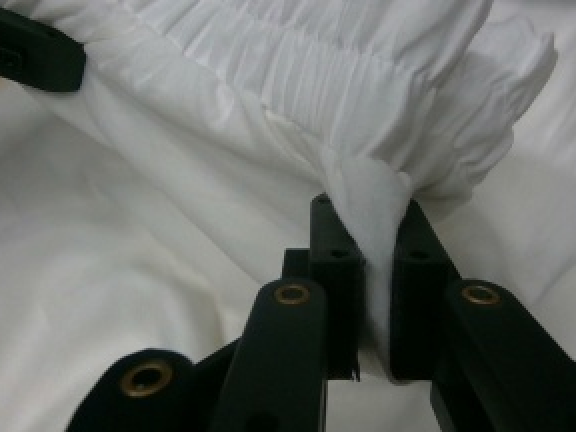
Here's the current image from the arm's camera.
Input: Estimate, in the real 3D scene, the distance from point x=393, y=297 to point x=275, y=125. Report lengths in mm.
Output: Roughly 54 millimetres in a straight line.
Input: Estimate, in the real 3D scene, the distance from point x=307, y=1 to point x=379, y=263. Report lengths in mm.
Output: Roughly 67 millimetres in a straight line.
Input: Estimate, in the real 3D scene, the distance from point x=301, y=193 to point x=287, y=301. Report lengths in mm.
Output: Roughly 61 millimetres in a straight line.
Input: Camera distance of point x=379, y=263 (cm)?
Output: Depth: 8.4 centimetres.
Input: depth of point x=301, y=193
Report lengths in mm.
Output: About 128 millimetres.
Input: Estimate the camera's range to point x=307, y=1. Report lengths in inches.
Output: Somewhere near 4.2 inches.
